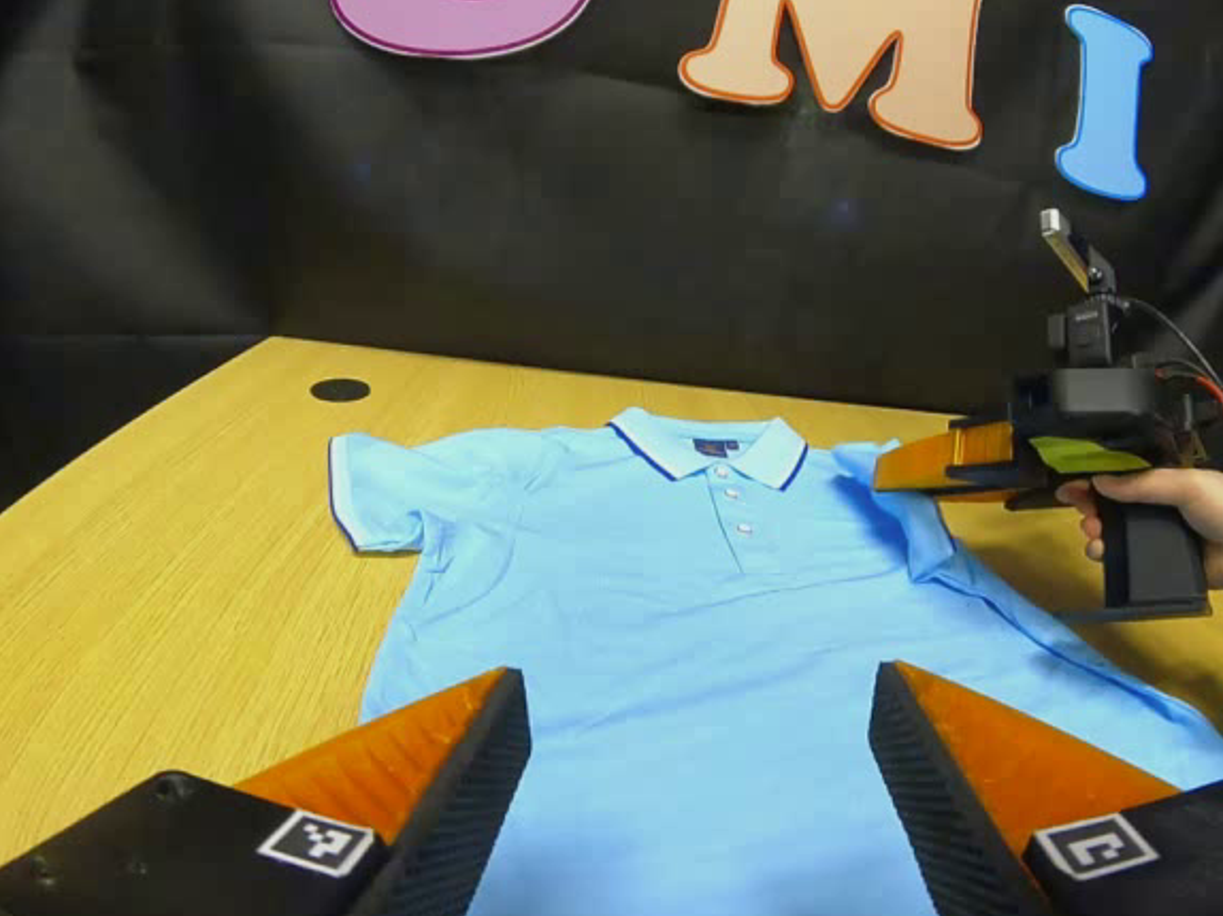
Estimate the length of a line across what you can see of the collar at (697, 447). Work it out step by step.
True size ≈ 13.4 cm
Endpoints: (628, 442), (804, 455)
Size in the image = √((804 − 628)² + (455 − 442)²) = 176 px
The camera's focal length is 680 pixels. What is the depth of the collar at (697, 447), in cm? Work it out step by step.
Depth = focal length × true size / size in the image = 680 × 13.4 / 176 = 51.8 cm
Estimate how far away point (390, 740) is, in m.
0.103
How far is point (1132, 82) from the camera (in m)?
0.611
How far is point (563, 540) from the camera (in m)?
0.369
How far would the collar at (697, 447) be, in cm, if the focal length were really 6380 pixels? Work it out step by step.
Depth = focal length × true size / size in the image = 6380 × 13.4 / 176 = 485.8 cm
